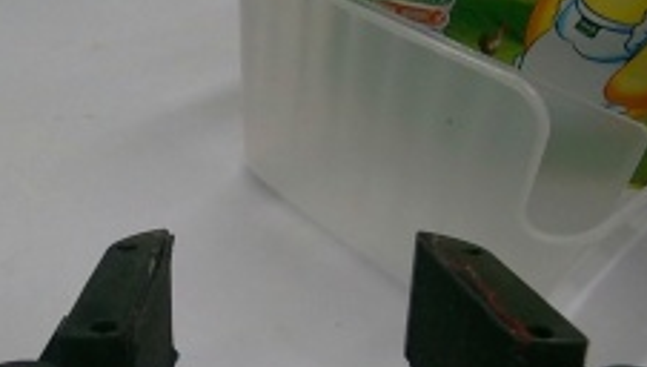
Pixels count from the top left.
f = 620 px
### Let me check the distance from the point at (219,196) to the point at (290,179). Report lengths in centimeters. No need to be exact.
They're about 3 centimeters apart.

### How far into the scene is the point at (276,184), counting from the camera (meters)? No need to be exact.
Roughly 0.25 meters from the viewpoint.

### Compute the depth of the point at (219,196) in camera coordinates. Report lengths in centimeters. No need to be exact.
25 centimeters from the camera.

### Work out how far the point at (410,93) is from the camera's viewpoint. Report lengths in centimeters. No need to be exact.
It's 19 centimeters away.

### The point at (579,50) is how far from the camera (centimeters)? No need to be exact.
Close to 24 centimeters.

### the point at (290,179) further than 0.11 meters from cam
Yes

